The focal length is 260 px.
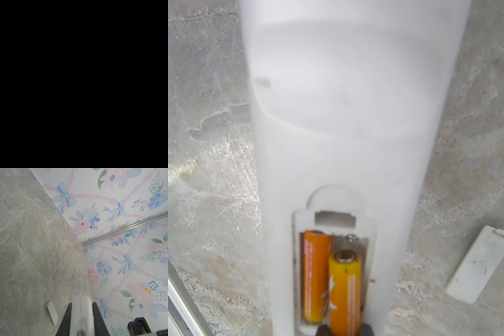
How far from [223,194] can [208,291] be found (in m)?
0.08

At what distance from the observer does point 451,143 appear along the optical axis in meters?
0.19

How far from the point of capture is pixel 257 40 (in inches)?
2.37

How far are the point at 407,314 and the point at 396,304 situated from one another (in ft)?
0.04

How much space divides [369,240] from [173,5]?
0.22 meters

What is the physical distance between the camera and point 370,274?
0.265 feet

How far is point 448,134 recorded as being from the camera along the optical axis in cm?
19.1

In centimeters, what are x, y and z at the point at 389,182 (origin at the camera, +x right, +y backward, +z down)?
(1.4, -6.8, 0.4)

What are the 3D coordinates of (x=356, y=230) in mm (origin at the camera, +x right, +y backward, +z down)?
(6, -76, 18)

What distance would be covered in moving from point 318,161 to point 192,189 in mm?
182

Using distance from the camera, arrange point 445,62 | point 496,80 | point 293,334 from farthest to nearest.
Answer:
point 496,80, point 293,334, point 445,62

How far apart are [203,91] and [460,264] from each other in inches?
9.09

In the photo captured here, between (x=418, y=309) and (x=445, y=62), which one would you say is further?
(x=418, y=309)

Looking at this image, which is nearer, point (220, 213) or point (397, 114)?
point (397, 114)

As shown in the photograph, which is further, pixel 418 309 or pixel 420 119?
pixel 418 309

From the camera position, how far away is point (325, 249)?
3.18 inches

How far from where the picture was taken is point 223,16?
0.652ft

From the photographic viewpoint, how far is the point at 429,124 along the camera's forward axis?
63 millimetres

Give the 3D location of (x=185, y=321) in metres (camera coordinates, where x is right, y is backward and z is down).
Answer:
(-0.132, -0.221, 0.126)

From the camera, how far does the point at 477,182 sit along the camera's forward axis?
19.2 centimetres

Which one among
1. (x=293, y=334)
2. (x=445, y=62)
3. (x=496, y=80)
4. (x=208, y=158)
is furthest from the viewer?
(x=208, y=158)

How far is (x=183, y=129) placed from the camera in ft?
0.68
